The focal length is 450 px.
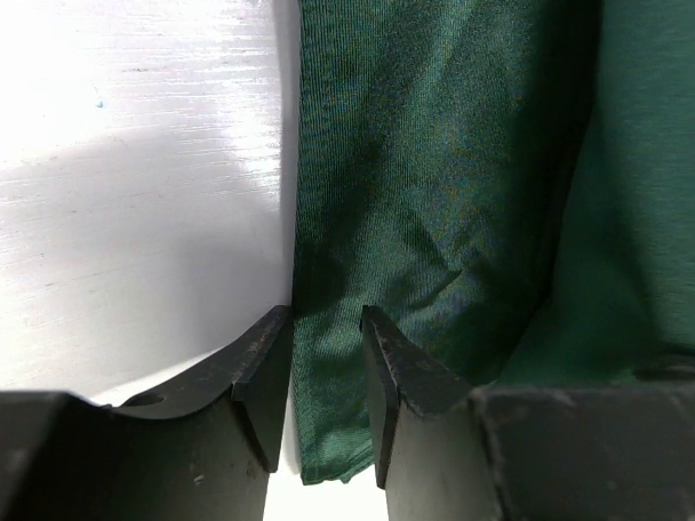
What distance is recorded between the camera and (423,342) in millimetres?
193

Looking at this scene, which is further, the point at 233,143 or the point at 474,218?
the point at 474,218

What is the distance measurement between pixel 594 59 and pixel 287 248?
125 mm

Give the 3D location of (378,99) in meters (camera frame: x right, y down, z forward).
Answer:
(0.009, -0.044, 0.123)

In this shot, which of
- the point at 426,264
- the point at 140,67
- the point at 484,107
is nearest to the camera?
the point at 140,67

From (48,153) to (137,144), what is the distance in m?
0.018

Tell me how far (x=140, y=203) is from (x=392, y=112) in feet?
0.237

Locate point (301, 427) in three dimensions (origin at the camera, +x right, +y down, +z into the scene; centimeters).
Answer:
(-1.9, 6.7, 17.9)

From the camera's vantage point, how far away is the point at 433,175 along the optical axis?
0.486 ft

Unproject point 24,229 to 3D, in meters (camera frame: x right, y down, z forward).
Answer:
(-0.072, -0.007, 0.098)

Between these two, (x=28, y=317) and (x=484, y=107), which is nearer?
(x=28, y=317)

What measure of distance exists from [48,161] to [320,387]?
0.119 metres

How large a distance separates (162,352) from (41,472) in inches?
4.12

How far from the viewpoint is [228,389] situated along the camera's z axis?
0.079 m

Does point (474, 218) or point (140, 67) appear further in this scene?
point (474, 218)

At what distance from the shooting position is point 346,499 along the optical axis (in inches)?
8.97

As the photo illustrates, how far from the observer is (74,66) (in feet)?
0.291

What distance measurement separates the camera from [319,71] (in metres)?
0.110

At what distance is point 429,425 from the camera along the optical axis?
4.2 centimetres

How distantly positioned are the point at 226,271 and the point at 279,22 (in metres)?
0.067

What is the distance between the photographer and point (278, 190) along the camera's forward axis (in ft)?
0.410

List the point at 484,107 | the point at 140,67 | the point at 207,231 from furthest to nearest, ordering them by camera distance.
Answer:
the point at 484,107 > the point at 207,231 > the point at 140,67

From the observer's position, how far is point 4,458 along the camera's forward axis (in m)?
0.031
